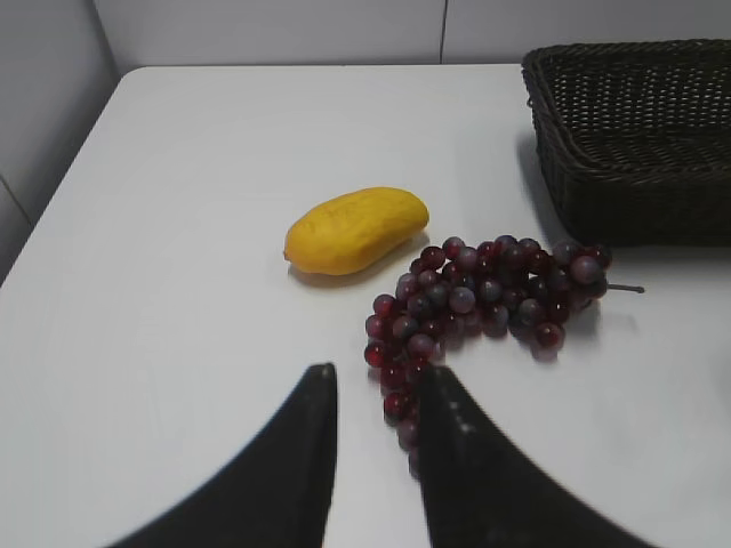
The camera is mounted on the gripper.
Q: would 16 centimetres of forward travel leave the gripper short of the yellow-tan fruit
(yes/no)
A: yes
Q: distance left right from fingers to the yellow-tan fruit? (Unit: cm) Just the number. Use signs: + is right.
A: -1.2
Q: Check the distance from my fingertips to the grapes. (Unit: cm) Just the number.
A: 29.1
